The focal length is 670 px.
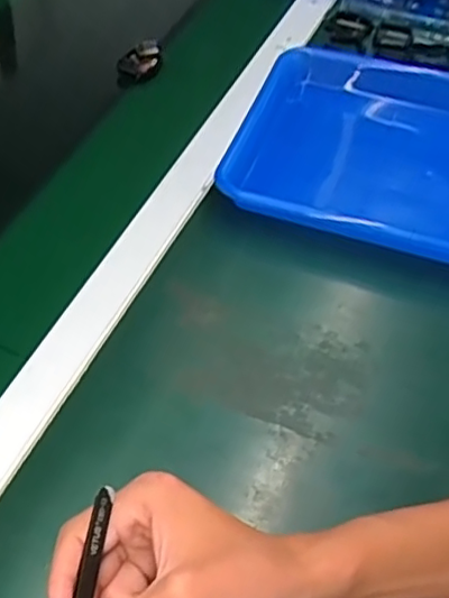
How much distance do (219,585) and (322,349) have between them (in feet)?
0.85

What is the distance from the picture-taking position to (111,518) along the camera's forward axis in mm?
303

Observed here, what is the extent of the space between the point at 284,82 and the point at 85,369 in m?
0.41

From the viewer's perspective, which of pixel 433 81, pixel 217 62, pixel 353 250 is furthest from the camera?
pixel 217 62

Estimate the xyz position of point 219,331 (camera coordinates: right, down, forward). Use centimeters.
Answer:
(-0.5, 2.8, 51.8)

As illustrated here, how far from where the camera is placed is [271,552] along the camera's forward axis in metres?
0.31

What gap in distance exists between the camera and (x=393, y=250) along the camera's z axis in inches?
23.49

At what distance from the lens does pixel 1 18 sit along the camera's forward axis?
236.0cm

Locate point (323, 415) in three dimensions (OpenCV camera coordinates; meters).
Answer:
(0.067, 0.083, 0.473)

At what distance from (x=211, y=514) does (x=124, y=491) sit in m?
0.04

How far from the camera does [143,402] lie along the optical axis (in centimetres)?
46.1

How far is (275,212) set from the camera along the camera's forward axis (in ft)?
1.94

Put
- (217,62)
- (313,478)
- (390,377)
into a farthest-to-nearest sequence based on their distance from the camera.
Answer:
(217,62), (390,377), (313,478)

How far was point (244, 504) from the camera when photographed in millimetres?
413

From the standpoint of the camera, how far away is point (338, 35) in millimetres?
832

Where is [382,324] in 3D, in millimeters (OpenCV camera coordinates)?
(117, 26, 552)

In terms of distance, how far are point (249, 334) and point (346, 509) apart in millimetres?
152

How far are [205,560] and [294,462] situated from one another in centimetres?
16.2

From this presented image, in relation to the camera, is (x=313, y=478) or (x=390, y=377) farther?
(x=390, y=377)

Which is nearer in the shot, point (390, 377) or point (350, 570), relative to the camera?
point (350, 570)

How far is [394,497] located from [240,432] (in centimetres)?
10.6

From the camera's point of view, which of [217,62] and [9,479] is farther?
[217,62]

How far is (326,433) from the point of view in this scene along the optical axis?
0.46m
